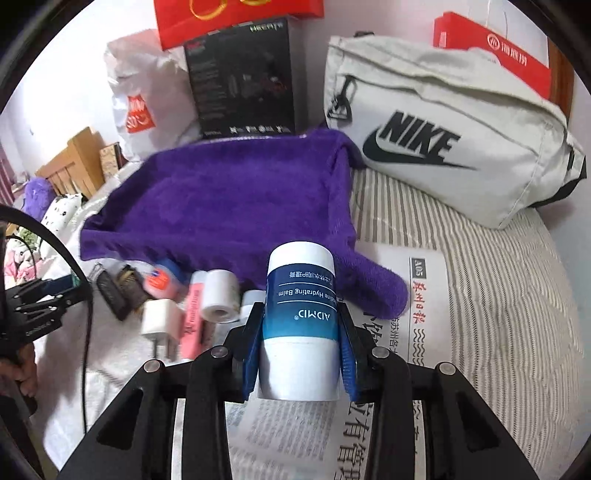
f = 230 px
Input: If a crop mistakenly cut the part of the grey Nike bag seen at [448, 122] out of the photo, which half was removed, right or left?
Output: Right.
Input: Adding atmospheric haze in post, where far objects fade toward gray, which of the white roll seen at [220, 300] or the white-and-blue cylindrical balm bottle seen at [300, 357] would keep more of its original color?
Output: The white-and-blue cylindrical balm bottle.
